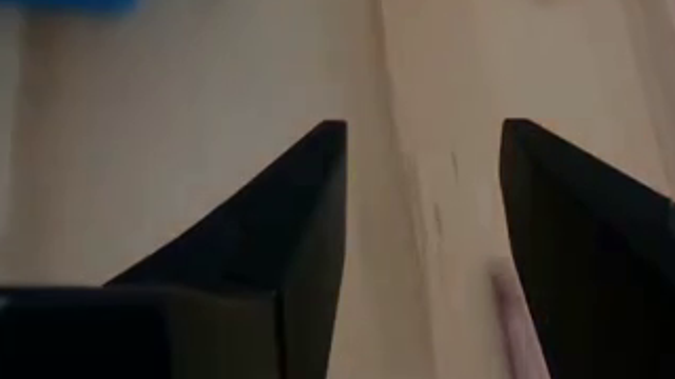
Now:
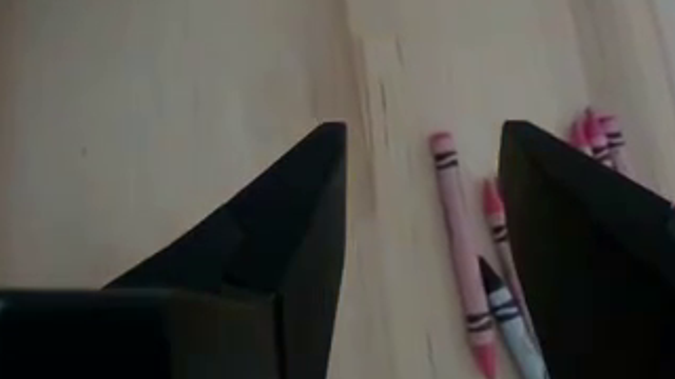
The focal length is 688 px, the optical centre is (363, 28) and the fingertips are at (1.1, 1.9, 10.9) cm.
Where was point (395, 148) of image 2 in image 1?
[452, 280]
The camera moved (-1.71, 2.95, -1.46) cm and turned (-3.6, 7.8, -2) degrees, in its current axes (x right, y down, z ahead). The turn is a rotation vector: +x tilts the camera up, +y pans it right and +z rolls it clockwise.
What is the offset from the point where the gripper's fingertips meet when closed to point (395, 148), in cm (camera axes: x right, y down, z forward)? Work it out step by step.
Match in image 1: (452, 280)
Lens distortion: small
With the camera's turn undone = (452, 280) rotated by (3.6, -7.8, 2) degrees = (349, 232)
Shift in y = 232 − 148 = 84 px
Pixels from centre = 232 − 28 = 204 px
Depth = (focal length × move down − pixels from centre × move ahead) ÷ shift = (688 × 2.95 − 204 × (-1.46)) ÷ 84 = (2029.6 − (-297.84)) ÷ 84 = 2327.44 ÷ 84 = 27.7 cm
Right of the camera = (x − centre x) × depth ÷ focal length = (395 − 363) × 27.7 ÷ 688 = 1.3 cm
Down from the camera = (y − centre y) × depth ÷ focal length = (148 − 28) × 27.7 ÷ 688 = 4.8 cm
From the fingertips = (right, down, depth) − fingertips = (1.3, 4.8, 27.7) − (1.1, 1.9, 10.9) = (0.2, 2.9, 16.8) cm
Would the fingertips close on that exact spot? no
